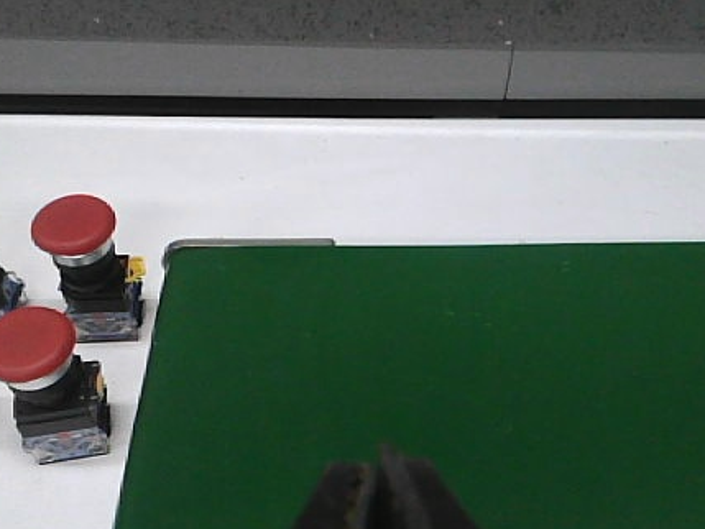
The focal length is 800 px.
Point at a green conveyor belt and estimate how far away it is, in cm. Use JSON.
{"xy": [608, 396], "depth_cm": 32.2}
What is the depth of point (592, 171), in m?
0.508
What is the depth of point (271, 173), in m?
0.507
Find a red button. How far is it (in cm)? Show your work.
Location: (76, 224)
Edge pixels: (32, 225), (114, 225)
Size in the image = 114 - 32 = 82 px
True size ~ 3.7 cm
Distance from the camera = focal length * true size / size in the image = 800 * 3.7 / 82 = 36.1 cm
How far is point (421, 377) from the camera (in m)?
0.329
